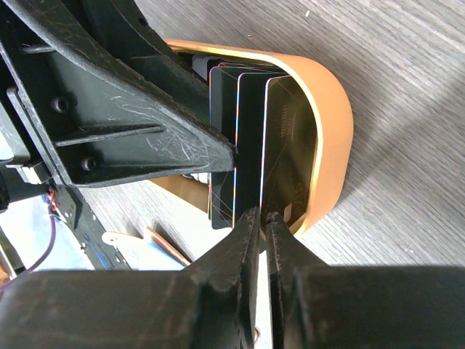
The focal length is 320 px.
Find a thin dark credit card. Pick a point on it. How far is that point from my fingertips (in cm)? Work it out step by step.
Where the fingertips would meet: pixel (262, 216), depth: about 14.9 cm
Thin dark credit card: pixel (252, 80), depth: about 13.5 cm
Forward = object depth - fingertip depth = 13.5 - 14.9 = -1.4 cm
Right of the fingertips: about -0.4 cm
Down from the fingertips: about -6.0 cm
Straight-line distance = sqrt(forward^2 + right^2 + down^2) = sqrt((-1.4)^2 + (-0.4)^2 + (-6.0)^2) = 6.2 cm
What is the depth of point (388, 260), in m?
0.176
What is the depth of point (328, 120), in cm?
13.6
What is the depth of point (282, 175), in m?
0.149
